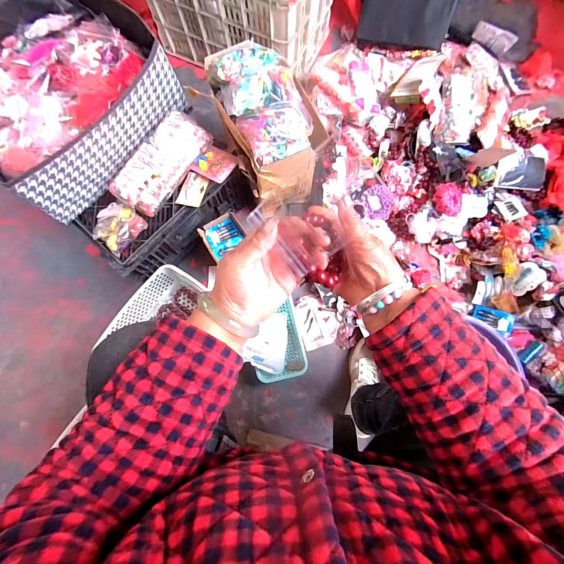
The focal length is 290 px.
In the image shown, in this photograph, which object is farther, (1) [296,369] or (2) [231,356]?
(1) [296,369]

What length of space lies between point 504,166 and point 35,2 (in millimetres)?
1235

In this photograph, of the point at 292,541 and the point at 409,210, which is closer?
the point at 292,541

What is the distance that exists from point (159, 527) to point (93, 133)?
602mm

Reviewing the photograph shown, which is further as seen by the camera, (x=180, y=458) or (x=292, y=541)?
(x=180, y=458)

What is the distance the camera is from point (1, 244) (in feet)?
2.709

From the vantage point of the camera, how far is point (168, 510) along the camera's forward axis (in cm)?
22.1

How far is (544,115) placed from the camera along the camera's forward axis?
943 millimetres

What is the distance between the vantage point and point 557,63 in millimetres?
986

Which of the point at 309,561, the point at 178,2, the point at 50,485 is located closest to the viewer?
the point at 309,561

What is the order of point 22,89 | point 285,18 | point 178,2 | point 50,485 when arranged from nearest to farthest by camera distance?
1. point 50,485
2. point 22,89
3. point 285,18
4. point 178,2

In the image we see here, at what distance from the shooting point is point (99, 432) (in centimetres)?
24.8

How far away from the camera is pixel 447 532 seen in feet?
0.657

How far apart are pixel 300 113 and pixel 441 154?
1.558ft

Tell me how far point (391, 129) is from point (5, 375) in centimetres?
131.2

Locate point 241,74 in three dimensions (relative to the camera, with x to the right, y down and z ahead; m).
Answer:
(-0.082, -0.425, 0.594)

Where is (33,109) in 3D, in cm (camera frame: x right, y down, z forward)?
(-44.1, -30.6, 51.5)

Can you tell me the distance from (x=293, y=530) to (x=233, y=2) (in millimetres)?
1050

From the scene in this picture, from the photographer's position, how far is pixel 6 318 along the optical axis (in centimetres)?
78.9

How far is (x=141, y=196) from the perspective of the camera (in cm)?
60.2

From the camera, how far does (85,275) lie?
0.852 metres

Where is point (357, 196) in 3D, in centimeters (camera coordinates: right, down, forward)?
(22.6, -25.6, 86.8)

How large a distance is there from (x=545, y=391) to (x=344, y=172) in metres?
0.772
